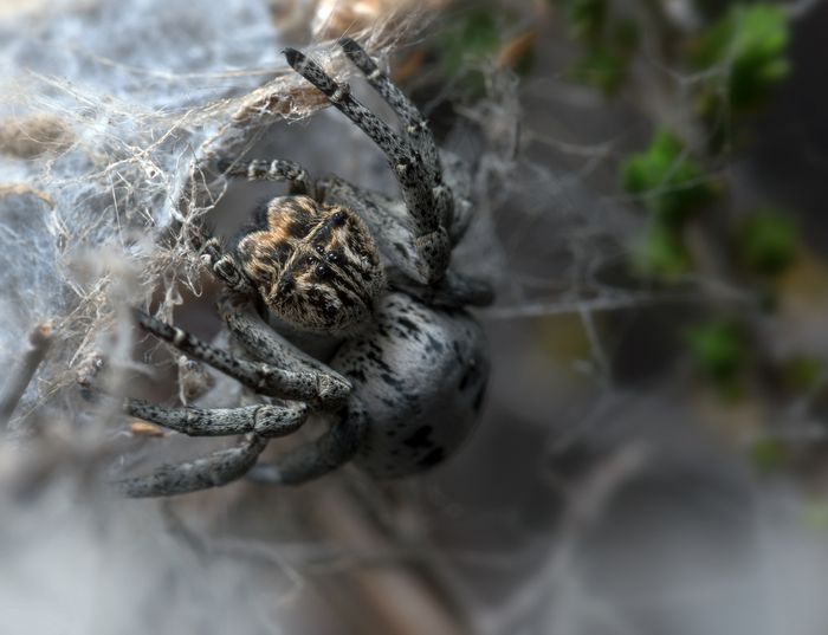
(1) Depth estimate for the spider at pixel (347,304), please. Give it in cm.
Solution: around 7.9 centimetres
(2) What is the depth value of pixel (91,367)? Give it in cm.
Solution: around 7.4 centimetres
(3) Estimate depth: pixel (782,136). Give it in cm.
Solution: around 10.2 centimetres
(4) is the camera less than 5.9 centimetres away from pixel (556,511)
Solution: no
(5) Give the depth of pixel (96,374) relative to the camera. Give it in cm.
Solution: around 7.5 centimetres
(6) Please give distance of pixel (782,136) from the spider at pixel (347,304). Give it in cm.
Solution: around 4.3 centimetres
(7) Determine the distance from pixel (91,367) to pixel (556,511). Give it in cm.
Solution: around 5.0 centimetres
